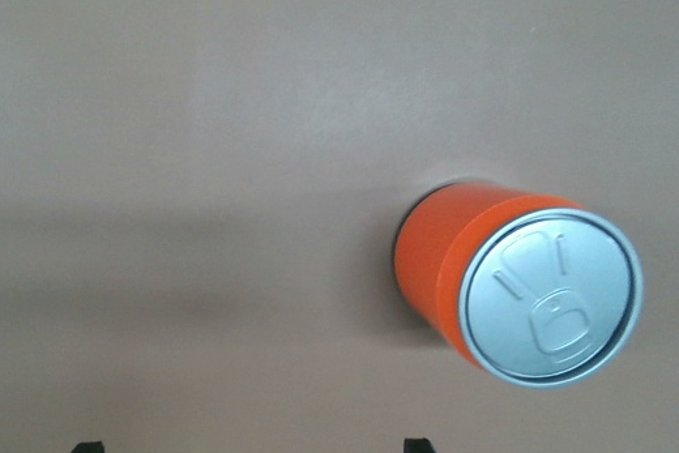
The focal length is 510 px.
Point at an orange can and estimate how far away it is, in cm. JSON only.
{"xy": [525, 280], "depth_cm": 43.2}
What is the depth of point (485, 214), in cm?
45.4
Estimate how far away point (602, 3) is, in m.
0.575
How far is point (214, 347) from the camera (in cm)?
65.7
